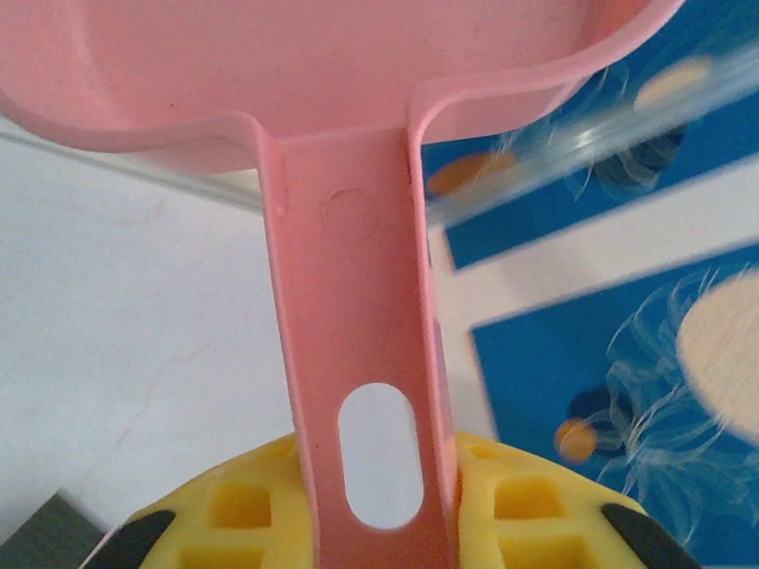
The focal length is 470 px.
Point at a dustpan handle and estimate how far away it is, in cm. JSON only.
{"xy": [344, 210], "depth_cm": 8.0}
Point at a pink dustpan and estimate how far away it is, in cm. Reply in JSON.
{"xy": [323, 94], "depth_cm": 10.8}
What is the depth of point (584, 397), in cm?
75.5
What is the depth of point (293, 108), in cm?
10.8
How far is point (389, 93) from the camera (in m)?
0.107
